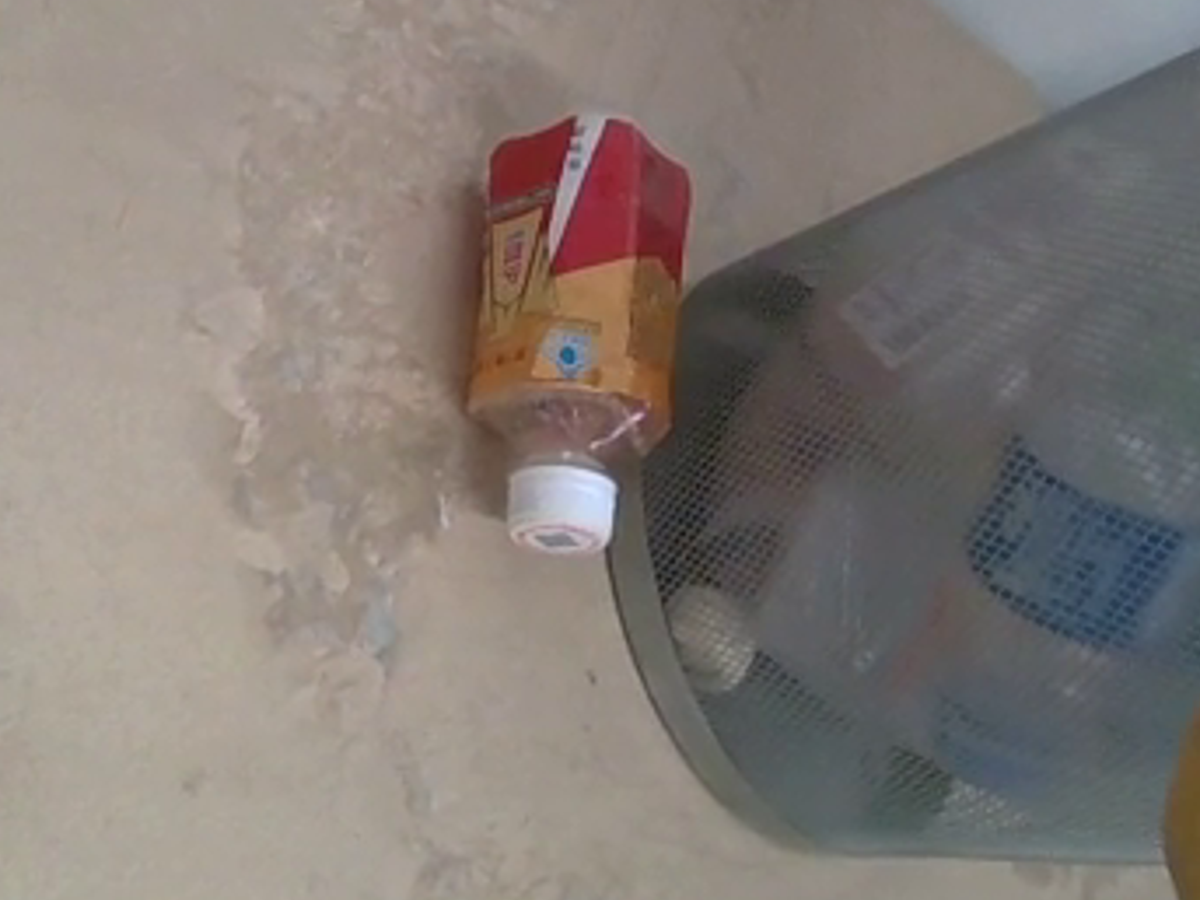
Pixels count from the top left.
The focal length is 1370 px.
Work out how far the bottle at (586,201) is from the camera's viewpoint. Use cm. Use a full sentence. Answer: The z-distance from the camera to the bottle at (586,201) is 40.6 centimetres.
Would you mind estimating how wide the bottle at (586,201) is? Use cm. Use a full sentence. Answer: A gripper closing on the bottle at (586,201) needs an opening of about 5.8 centimetres.
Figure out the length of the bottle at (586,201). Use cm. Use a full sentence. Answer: The length of the bottle at (586,201) is about 13.2 centimetres.
